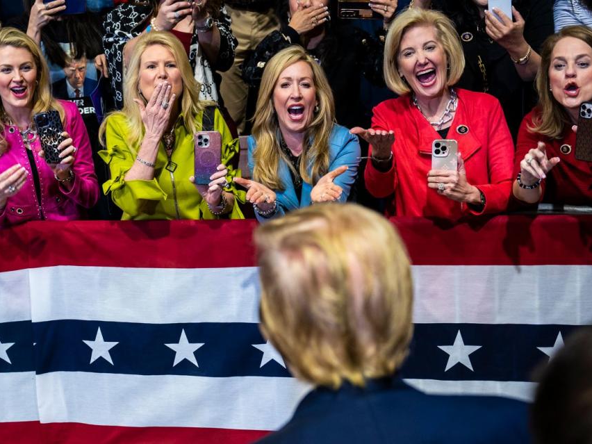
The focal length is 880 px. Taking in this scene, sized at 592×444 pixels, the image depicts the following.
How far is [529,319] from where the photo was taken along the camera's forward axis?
4.25 meters

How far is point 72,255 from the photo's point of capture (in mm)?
4605

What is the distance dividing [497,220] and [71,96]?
11.3 ft

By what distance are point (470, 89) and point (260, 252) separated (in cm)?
406

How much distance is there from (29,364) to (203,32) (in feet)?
7.91

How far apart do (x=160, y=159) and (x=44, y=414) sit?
1.57 metres

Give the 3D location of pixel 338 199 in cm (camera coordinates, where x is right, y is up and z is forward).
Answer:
(22, 12, 459)

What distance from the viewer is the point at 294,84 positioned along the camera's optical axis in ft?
17.1

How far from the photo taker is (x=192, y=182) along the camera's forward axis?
4.74 m

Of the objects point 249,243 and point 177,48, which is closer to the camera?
point 249,243

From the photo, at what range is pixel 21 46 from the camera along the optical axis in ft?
17.4

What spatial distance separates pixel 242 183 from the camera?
4630mm

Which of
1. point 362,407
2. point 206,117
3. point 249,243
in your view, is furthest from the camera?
point 206,117

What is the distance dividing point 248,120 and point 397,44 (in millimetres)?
1077

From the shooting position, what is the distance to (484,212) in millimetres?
4358

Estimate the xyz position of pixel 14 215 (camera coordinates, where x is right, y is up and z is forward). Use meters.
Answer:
(-1.55, 0.04, 4.82)

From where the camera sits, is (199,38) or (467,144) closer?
(467,144)

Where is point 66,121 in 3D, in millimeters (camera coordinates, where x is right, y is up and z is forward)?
(-1366, 599, 5201)

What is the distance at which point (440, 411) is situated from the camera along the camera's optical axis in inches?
72.3

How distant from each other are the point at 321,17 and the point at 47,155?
214 centimetres

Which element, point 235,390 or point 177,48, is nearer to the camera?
point 235,390

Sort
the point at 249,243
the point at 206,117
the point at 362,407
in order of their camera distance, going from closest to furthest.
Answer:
the point at 362,407
the point at 249,243
the point at 206,117

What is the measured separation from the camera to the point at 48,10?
5.88 metres
